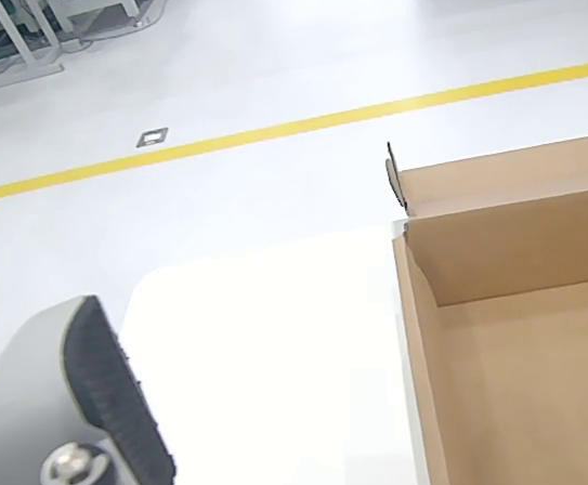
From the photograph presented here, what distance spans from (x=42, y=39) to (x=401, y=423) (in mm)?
3973

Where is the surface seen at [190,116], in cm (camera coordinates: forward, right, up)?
(243.0, -44.3, 53.9)

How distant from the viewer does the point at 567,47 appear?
80.66 inches

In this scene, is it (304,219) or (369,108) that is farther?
(369,108)

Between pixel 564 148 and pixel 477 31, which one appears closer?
pixel 564 148

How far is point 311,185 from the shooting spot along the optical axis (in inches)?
70.88

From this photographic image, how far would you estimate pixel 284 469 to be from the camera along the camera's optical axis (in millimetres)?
296

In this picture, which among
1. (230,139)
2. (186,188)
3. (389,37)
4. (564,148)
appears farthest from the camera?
(389,37)

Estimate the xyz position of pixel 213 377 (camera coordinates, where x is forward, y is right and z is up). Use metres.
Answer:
(0.365, -0.057, -0.094)

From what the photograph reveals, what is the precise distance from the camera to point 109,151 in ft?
7.86

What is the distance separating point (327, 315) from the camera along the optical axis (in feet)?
1.26

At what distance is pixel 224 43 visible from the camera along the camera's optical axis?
296.1cm

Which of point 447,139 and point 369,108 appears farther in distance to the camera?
point 369,108

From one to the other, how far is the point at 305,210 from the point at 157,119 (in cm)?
110.2

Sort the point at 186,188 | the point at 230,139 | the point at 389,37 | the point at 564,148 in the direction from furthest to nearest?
the point at 389,37
the point at 230,139
the point at 186,188
the point at 564,148

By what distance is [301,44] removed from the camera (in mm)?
2697

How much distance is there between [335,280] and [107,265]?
1509 mm

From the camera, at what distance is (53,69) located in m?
3.36

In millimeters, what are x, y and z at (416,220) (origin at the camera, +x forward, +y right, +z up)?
(326, 77, 14)

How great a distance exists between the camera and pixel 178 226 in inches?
71.97

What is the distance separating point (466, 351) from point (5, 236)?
2.15m

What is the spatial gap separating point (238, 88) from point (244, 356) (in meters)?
2.29

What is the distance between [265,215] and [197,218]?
251 millimetres
